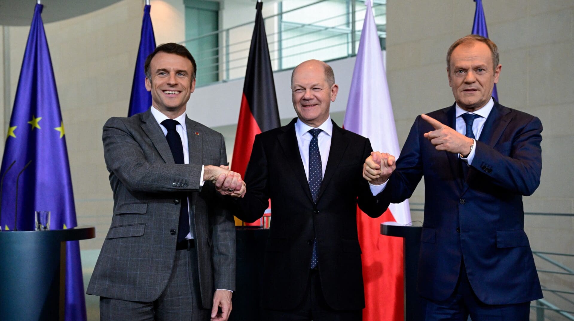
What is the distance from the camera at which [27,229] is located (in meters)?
4.59

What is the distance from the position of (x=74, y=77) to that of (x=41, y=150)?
7332 millimetres

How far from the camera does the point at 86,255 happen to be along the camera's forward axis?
10.4 metres

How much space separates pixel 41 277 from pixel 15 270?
14 cm

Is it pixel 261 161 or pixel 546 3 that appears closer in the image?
pixel 261 161

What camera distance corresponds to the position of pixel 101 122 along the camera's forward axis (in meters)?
10.9

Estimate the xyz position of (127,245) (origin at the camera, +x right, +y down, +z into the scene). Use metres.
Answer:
(-0.61, 0.33, 2.16)

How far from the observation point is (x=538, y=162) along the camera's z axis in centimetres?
201

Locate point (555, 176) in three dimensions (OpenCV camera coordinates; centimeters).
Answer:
(249, 15, 526)

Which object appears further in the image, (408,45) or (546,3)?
(408,45)

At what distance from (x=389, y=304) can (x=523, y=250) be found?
1878mm

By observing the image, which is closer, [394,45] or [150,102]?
[150,102]

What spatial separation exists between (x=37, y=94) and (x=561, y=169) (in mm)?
4669

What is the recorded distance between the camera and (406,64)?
21.8ft

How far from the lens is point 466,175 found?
81.9 inches

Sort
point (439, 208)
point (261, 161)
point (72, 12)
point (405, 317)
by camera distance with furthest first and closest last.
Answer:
point (72, 12) → point (405, 317) → point (261, 161) → point (439, 208)

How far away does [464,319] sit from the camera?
2086 mm

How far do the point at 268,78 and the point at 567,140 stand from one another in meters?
2.80

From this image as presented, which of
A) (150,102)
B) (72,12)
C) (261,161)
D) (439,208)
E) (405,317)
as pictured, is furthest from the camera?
(72,12)

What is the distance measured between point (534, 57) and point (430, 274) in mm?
3995

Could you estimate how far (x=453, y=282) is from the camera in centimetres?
203

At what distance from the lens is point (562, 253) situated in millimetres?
4805

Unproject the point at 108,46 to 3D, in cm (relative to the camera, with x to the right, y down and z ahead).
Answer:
(-341, -218, 1084)
